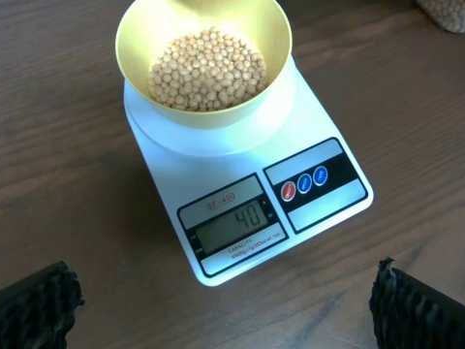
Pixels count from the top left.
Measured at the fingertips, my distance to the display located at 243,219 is 140 mm.
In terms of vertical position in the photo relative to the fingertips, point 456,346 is further down.
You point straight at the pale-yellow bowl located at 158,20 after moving 53 mm to the left and 73 mm up.
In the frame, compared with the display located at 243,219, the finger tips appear lower.
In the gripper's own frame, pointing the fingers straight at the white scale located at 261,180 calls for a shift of 26 mm to the right and 38 mm down.
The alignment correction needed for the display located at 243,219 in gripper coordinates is 12 mm to the right and 61 mm down.
